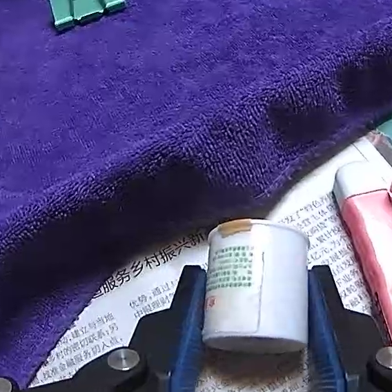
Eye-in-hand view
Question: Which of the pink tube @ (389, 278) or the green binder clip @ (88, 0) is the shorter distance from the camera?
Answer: The pink tube

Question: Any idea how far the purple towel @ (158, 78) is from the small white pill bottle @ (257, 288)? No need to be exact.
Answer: 11 cm

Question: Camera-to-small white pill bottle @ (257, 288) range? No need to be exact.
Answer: 10 cm

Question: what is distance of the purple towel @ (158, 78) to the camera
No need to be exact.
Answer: 18 cm

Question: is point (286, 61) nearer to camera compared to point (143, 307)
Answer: No

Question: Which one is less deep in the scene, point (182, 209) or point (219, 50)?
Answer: Point (182, 209)

